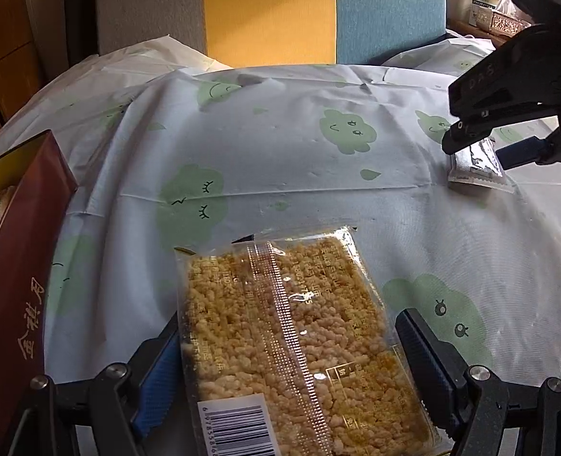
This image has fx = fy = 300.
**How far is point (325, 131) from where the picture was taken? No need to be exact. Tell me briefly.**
Roughly 220 mm.

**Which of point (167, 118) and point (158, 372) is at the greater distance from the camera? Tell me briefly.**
Point (167, 118) is further.

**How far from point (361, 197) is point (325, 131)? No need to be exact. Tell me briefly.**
78 mm or so.

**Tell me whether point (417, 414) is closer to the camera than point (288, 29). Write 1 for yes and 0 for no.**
1

